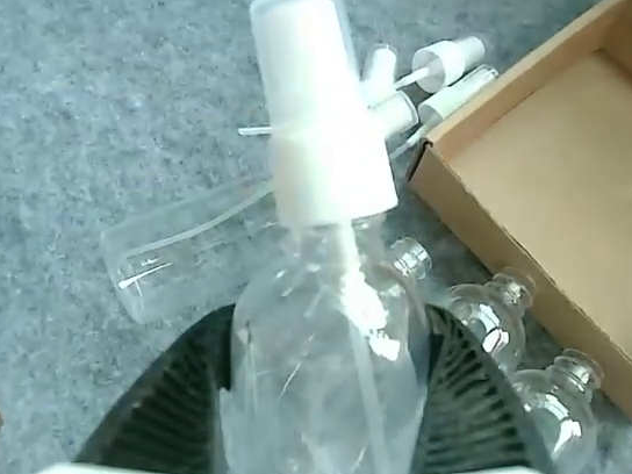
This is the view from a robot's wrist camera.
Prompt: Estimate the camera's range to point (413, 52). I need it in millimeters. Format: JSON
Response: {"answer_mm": 282}

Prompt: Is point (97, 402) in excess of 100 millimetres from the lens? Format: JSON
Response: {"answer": true}

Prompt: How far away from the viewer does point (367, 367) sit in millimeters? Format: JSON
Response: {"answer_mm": 104}

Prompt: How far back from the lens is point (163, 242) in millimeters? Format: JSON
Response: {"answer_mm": 240}

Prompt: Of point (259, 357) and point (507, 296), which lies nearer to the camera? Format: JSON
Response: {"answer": "point (259, 357)"}

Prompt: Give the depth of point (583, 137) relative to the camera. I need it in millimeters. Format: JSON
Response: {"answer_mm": 266}

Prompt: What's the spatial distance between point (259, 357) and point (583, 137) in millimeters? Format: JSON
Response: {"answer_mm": 231}

